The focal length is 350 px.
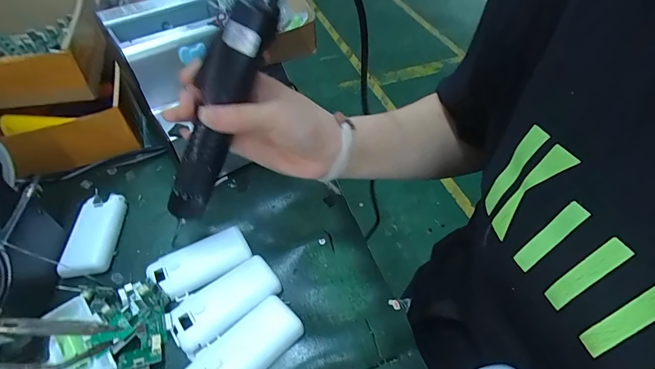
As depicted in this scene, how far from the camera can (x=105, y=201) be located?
374mm

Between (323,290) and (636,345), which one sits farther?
(323,290)

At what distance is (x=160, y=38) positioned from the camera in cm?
34.1

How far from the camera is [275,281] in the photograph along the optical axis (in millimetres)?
316

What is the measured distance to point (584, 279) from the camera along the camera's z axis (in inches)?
7.39

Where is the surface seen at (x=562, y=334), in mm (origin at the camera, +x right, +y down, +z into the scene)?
(132, 84, 196)

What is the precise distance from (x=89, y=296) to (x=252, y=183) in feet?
0.617

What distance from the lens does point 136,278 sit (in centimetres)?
32.6

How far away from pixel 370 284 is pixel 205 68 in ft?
0.770

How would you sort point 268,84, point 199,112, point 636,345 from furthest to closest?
1. point 268,84
2. point 199,112
3. point 636,345

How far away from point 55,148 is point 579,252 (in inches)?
20.20

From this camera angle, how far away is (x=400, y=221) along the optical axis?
1.240 m

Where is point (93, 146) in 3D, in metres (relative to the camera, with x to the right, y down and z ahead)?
(-0.286, -0.047, 0.426)

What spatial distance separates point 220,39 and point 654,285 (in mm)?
297

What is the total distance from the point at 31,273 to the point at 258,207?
20.9 centimetres

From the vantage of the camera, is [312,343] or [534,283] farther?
[312,343]

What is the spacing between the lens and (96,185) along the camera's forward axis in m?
0.404

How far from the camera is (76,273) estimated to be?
32.3 cm

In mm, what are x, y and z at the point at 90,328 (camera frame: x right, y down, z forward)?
(-133, 81, 196)

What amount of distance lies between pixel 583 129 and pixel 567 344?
0.391 ft

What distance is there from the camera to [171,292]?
31.2 cm

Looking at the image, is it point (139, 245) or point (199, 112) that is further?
point (139, 245)

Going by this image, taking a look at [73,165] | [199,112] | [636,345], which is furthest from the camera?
[73,165]
